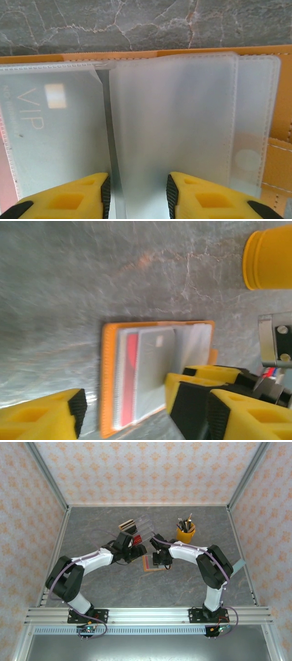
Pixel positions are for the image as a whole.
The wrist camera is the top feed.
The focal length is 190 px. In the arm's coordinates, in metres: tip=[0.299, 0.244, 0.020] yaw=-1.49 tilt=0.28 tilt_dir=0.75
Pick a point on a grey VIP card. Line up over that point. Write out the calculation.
Grey VIP card: at (50, 134)
Going straight down, the gripper lands at: (139, 180)
Gap right in the image ≈ -0.041 m
Gap up in the image ≈ 0.023 m
Image right, in the arm's axes = (cos(yaw), sin(yaw)) = (cos(-1.49), sin(-1.49)) = (0.081, -0.997)
Image up, in the arm's axes = (-sin(yaw), cos(yaw)) = (0.997, 0.081)
Move = gap right * image right + gap up * image up = -0.041 * (0.081, -0.997) + 0.023 * (0.997, 0.081) = (0.020, 0.043) m
Goal = tip + move = (0.299, 0.244) + (0.020, 0.043) = (0.319, 0.287) m
Distance to move = sqrt(0.020^2 + 0.043^2) = 0.047 m
Lined up already (within 0.02 m)? 0.047 >= 0.02, so no
